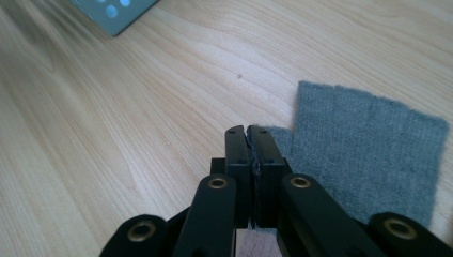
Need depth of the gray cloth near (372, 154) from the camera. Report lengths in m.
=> It's roughly 0.144 m from the lens.
